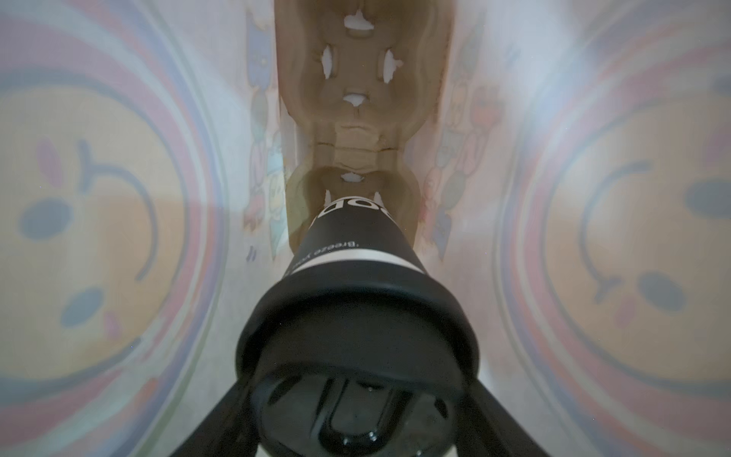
Q: Please estimate how far the surface at column 473, row 352 lies from the surface at column 334, row 259. Round it.
A: 2 in
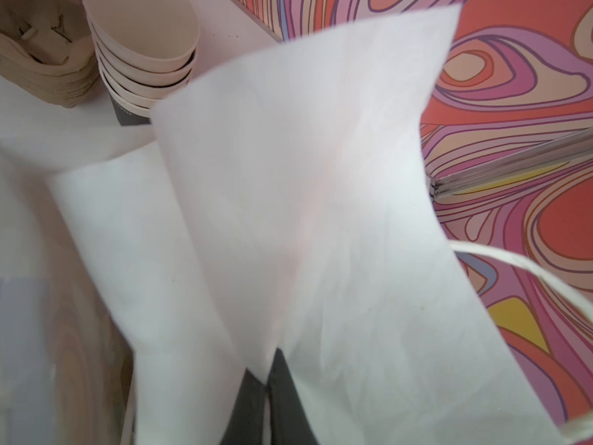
Q: Please estimate how far the surface at column 54, row 20 lies from the surface at column 547, row 327. Round it.
A: 32 in
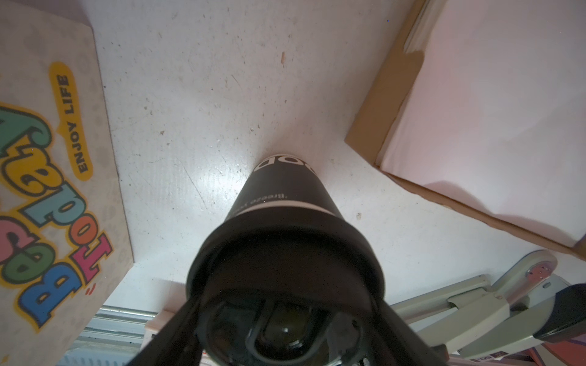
Q: Please estimate how far the surface at column 263, row 53 lies from the surface at column 45, row 127. Round it.
A: 6 in
